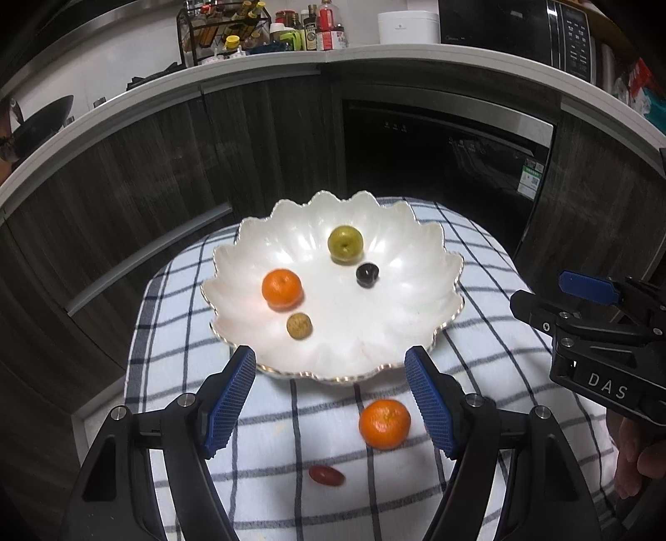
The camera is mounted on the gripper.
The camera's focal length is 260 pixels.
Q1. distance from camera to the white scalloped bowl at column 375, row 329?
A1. 27.0 cm

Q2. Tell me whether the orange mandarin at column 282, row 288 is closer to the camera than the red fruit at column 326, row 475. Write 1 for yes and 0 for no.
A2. 0

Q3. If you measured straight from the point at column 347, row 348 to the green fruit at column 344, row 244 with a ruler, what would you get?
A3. 13.3 cm

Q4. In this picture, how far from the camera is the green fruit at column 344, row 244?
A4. 32.2 cm

